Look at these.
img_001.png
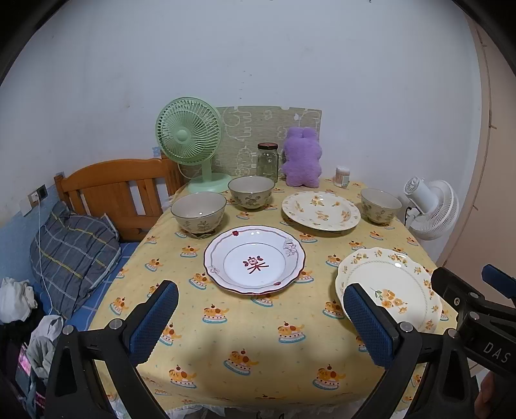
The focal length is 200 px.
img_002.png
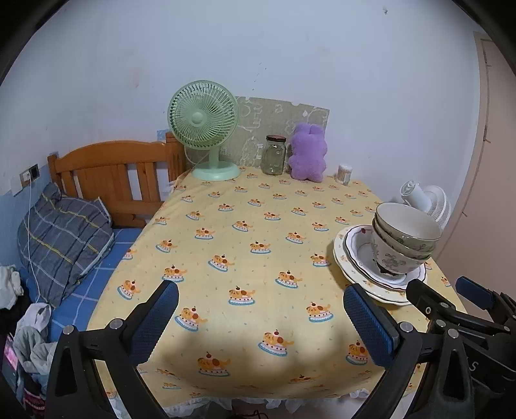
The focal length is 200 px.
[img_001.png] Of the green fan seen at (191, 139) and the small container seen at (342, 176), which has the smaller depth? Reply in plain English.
Of the green fan seen at (191, 139) and the small container seen at (342, 176), nearest the camera position is the green fan.

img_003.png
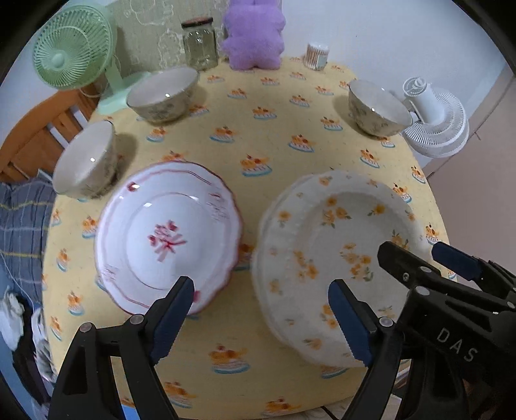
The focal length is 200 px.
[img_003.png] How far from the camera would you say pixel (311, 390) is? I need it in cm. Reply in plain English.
Measured from the camera, pixel (311, 390) is 15.9 centimetres away.

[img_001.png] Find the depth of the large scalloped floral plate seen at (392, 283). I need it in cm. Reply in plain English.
The range from the camera to the large scalloped floral plate seen at (392, 283) is 30.1 centimetres.

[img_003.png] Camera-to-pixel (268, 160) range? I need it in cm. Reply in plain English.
From where the picture was taken, pixel (268, 160) is about 25.8 centimetres away.

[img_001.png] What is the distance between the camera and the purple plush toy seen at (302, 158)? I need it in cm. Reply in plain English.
The purple plush toy seen at (302, 158) lies at roughly 64.2 centimetres from the camera.

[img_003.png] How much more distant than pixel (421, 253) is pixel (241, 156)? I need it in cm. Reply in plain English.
With pixel (421, 253) set to zero depth, pixel (241, 156) sits at 7.8 centimetres.

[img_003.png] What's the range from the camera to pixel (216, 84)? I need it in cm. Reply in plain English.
The distance from the camera to pixel (216, 84) is 32.5 centimetres.

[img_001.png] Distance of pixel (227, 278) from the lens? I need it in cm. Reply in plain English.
The distance from the camera to pixel (227, 278) comes out to 32.4 centimetres.

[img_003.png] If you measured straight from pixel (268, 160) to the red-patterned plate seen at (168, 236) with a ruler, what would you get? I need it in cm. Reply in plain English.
The estimated distance from the red-patterned plate seen at (168, 236) to pixel (268, 160) is 16.1 centimetres.

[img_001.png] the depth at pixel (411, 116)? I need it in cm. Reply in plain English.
The distance from the camera to pixel (411, 116) comes out to 58.7 centimetres.

